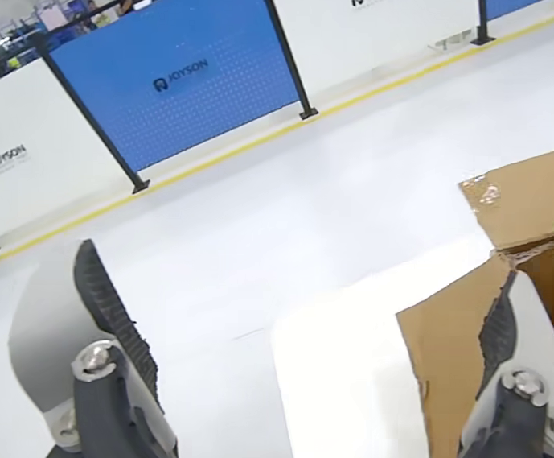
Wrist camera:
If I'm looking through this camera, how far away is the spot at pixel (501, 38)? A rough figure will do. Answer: It's 277 cm away.
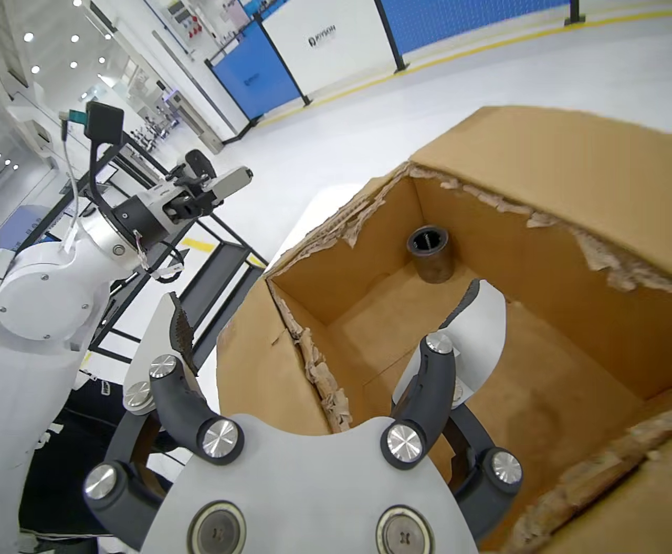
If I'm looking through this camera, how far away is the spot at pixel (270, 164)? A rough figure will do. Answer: It's 291 cm away.
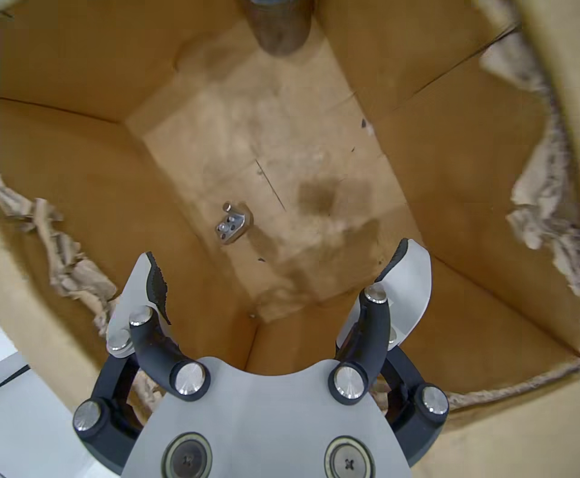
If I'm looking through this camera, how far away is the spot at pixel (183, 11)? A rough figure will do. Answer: It's 15 cm away.
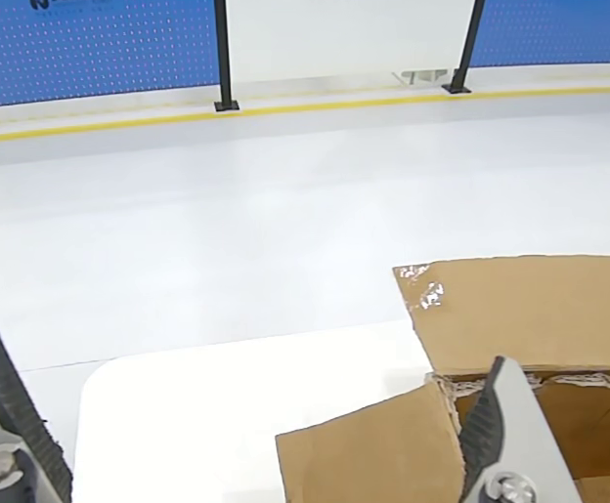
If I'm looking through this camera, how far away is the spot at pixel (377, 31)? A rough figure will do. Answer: It's 289 cm away.
